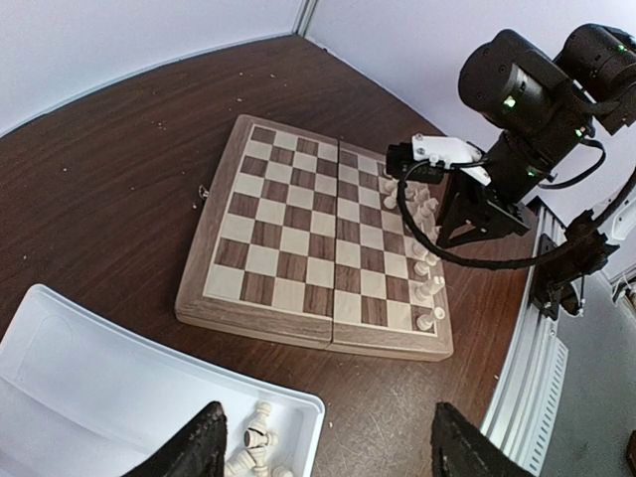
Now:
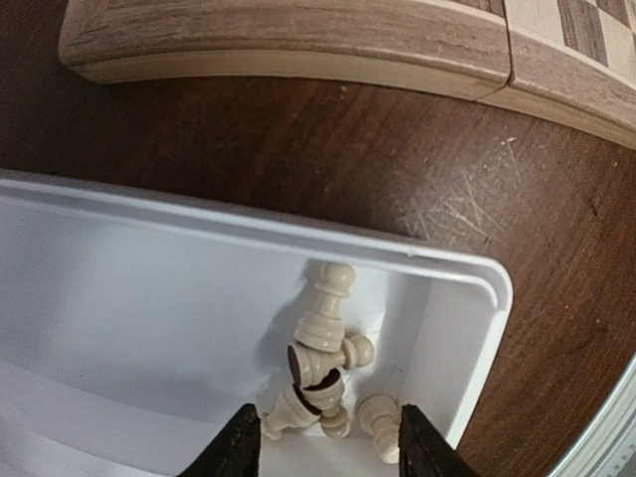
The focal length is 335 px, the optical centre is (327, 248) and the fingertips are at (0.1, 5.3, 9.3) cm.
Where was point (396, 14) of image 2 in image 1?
[290, 320]
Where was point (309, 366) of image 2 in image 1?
[253, 437]
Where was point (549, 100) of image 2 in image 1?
[352, 346]
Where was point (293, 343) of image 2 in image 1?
[248, 429]
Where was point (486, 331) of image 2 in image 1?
[315, 423]
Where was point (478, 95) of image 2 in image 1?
[323, 347]
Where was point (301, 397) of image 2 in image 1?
[248, 452]
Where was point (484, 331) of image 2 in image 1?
[315, 422]
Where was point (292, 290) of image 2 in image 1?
[249, 411]
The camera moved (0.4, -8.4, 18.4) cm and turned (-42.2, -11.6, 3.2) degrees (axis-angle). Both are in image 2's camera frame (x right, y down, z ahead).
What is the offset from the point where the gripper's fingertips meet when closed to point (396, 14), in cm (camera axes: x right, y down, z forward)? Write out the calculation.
In image 1: (290, 320)
Lens distortion: too large to triangulate
Depth: about 7.9 cm
Right of the camera: about 2.0 cm
Down from the camera: about -6.8 cm
Offset = (right, down, depth) - fingertips = (2.0, -6.8, 7.9) - (0.1, 5.3, 9.3) = (1.9, -12.1, -1.4) cm
Between the fingers? no
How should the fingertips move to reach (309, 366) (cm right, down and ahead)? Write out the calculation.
In image 1: (253, 437)
Lens distortion: too large to triangulate
Depth: about 10.1 cm
Right of the camera: about -0.6 cm
Down from the camera: about 3.7 cm
Offset = (right, down, depth) - fingertips = (-0.6, 3.7, 10.1) - (0.1, 5.3, 9.3) = (-0.7, -1.6, 0.8) cm
Between the fingers? maybe
